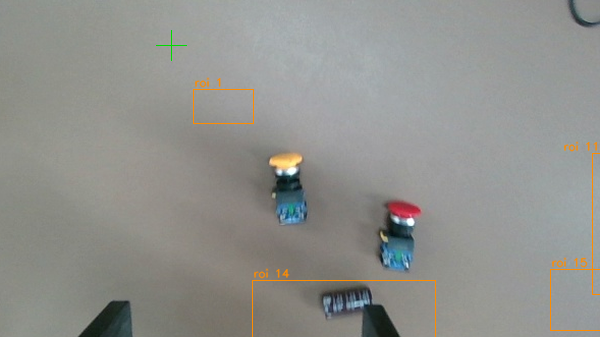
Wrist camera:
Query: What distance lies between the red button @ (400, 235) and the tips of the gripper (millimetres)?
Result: 349
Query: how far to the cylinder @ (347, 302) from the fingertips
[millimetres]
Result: 360
